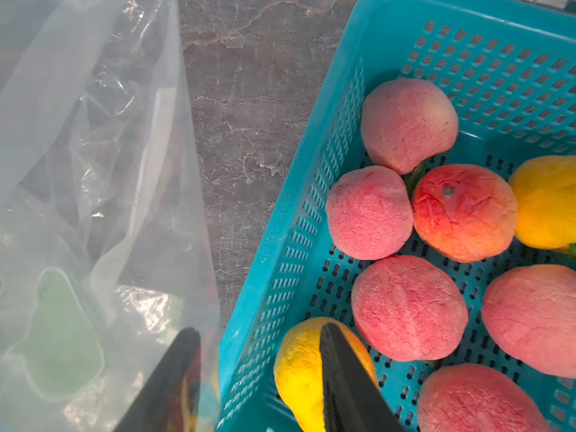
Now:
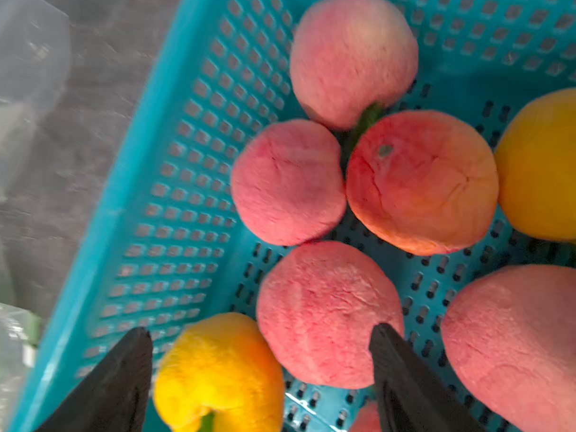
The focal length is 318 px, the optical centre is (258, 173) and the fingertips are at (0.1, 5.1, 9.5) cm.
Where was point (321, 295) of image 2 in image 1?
[421, 293]
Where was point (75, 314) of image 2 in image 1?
[248, 321]
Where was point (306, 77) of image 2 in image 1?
[389, 137]
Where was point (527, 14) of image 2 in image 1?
[523, 107]
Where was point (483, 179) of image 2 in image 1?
[515, 211]
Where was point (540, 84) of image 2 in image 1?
[522, 147]
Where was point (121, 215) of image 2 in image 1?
[284, 240]
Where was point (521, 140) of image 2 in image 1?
[530, 186]
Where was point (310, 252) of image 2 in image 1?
[398, 263]
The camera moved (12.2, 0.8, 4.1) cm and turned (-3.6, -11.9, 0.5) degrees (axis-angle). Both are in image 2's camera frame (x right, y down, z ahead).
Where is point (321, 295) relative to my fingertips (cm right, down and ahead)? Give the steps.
In image 1: (421, 293)
Lens distortion: small
Corrected for the turn = (421, 293) rotated by (3.6, 11.9, -0.5) degrees = (512, 284)
Disparity in x = 512 - 321 = 191 px
Pixels from centre = 512 - 258 = 254 px
Depth = (focal length * move right - pixels from centre * move ahead) / disparity = (318 * 12.2 - 254 * 4.1) / 191 = (3879.6 - 1041.4) / 191 = 2838.2 / 191 = 14.9 cm
Right of the camera: about 3.0 cm
Down from the camera: about 5.3 cm
Offset = (right, down, depth) - fingertips = (3.0, 5.3, 14.9) - (0.1, 5.1, 9.5) = (2.9, 0.2, 5.4) cm
Between the fingers? no
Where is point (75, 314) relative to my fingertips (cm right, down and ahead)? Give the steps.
In image 1: (248, 321)
Lens distortion: small
Corrected for the turn = (248, 321) rotated by (3.6, 11.9, -0.5) degrees = (315, 299)
Disparity in x = 315 - 75 = 240 px
Pixels from centre = 315 - 258 = 57 px
Depth = (focal length * move right - pixels from centre * move ahead) / disparity = (318 * 12.2 - 57 * 4.1) / 240 = (3879.6 - 233.7) / 240 = 3645.9 / 240 = 15.2 cm
Right of the camera: about -8.8 cm
Down from the camera: about 6.3 cm
Offset = (right, down, depth) - fingertips = (-8.8, 6.3, 15.2) - (0.1, 5.1, 9.5) = (-8.9, 1.2, 5.7) cm
Between the fingers? no
